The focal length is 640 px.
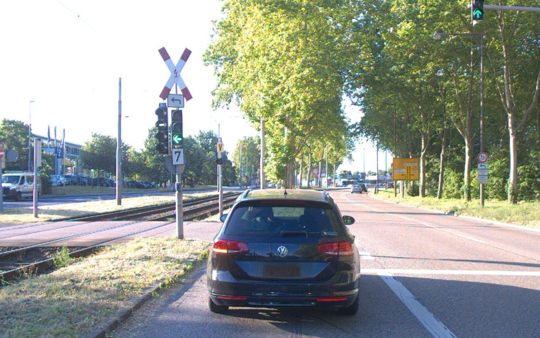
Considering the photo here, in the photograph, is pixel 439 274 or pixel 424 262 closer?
pixel 439 274

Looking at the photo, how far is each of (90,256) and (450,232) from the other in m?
12.9

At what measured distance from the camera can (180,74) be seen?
1563 centimetres

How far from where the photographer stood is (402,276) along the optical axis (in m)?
10.8

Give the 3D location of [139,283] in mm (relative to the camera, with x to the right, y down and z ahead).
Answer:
(-1808, 1515, 8960)

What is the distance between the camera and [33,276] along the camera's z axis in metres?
11.0

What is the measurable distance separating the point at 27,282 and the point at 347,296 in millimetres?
5253

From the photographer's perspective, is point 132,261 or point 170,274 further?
point 132,261

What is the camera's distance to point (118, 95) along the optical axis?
43.1 metres

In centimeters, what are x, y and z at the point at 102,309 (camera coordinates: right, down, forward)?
(-188, 151, 729)

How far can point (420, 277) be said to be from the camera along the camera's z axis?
10685 mm

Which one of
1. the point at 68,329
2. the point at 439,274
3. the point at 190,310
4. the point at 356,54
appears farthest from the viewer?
the point at 356,54

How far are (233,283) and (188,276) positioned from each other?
3.98m

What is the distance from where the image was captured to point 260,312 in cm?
684

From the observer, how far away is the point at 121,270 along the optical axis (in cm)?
1046

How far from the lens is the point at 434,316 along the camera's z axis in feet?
24.5

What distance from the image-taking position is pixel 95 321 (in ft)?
21.8

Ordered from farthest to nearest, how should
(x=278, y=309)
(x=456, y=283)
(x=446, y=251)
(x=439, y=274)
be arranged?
(x=446, y=251) → (x=439, y=274) → (x=456, y=283) → (x=278, y=309)

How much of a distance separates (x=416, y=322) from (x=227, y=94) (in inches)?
2265

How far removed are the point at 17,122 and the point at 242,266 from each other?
74530mm

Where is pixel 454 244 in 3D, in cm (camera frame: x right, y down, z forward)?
(496, 193, 1693)

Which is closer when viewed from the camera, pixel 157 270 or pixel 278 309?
pixel 278 309

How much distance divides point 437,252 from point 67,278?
8608 mm
